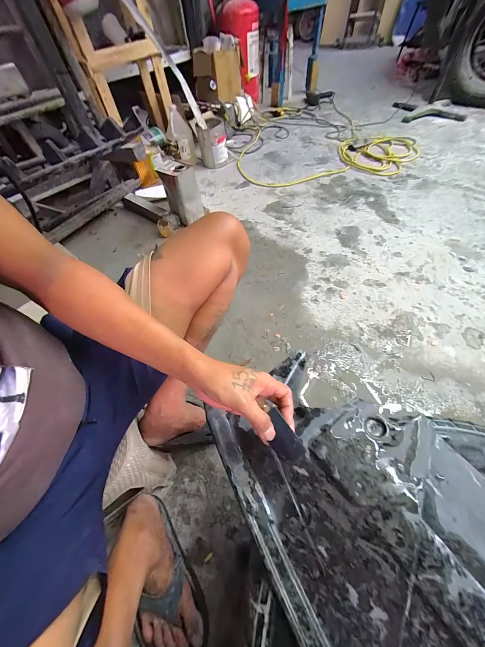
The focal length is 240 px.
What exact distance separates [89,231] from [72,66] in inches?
31.01

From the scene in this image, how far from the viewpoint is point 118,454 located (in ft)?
1.417

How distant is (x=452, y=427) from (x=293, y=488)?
0.278m

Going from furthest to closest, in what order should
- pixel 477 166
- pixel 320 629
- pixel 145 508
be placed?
pixel 477 166, pixel 145 508, pixel 320 629

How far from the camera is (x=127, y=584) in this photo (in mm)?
334

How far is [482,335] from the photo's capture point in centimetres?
72.4

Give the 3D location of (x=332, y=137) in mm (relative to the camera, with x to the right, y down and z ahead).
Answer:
(618, -1278, 1645)

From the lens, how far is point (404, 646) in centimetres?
26.0

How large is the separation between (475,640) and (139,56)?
2313 mm

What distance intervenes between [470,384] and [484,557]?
476 millimetres

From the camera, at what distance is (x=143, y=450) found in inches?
18.81

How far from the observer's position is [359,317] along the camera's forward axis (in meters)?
0.780

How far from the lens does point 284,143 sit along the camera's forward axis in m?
1.623

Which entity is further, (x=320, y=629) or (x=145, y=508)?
(x=145, y=508)

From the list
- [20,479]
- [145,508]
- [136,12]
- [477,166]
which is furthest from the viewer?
[477,166]

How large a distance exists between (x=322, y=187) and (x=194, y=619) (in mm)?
1558

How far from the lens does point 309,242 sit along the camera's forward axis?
101.6 cm

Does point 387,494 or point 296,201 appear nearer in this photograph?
point 387,494

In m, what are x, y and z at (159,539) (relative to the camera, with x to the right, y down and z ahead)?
(-0.147, 0.382, 0.422)

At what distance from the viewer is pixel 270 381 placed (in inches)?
12.69

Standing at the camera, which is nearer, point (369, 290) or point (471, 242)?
point (369, 290)

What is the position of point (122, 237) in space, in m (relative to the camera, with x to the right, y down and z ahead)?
(-0.610, -0.439, 1.214)

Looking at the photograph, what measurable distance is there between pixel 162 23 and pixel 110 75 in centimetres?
70.6
